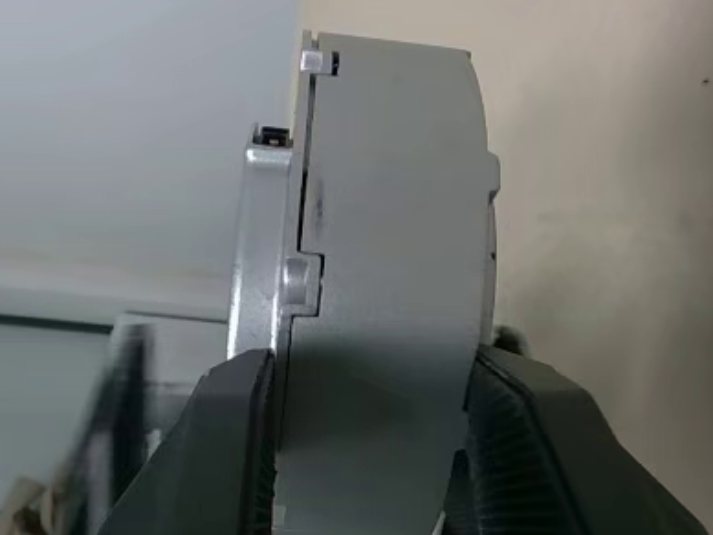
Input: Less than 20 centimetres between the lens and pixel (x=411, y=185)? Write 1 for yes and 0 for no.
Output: 1
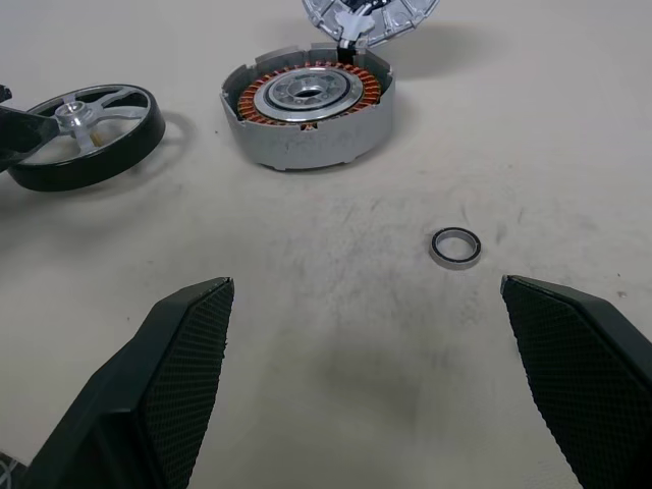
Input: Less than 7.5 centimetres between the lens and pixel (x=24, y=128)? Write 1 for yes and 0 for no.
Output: 0
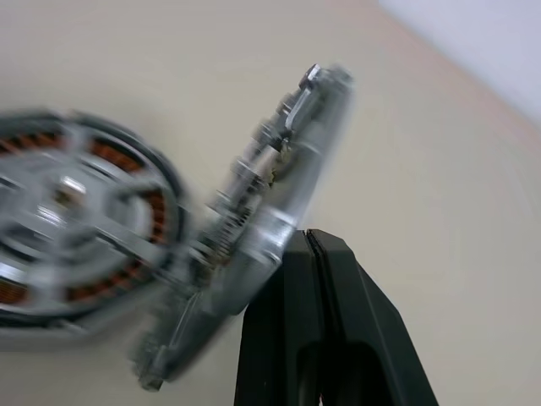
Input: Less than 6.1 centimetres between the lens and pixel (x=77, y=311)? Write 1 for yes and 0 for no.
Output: 0
